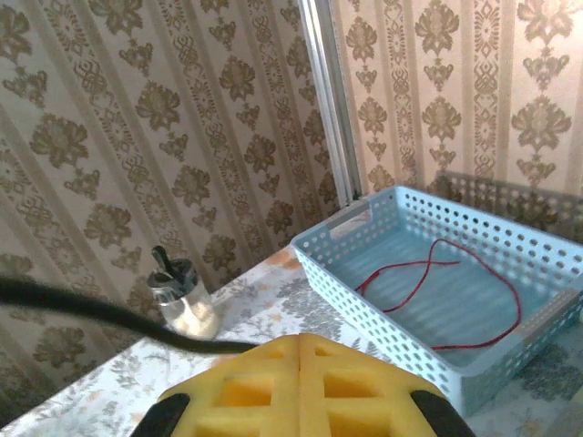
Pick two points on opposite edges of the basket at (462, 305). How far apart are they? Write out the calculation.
Real size ~ 28.9 cm
Edge pixels: (370, 197), (538, 351)
Size in pixels = sqrt((538 - 370)**2 + (351 - 197)**2) = 228 px
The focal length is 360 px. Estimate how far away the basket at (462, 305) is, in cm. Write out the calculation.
Distance from the camera = focal length * real size / size in pixels = 360 * 28.9 / 228 = 45.6 cm
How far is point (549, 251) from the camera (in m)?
0.384
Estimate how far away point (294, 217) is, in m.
0.742
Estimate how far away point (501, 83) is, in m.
0.469
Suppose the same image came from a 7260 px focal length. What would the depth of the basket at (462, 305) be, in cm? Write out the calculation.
Distance from the camera = focal length * real size / size in pixels = 7260 * 28.9 / 228 = 920.2 cm
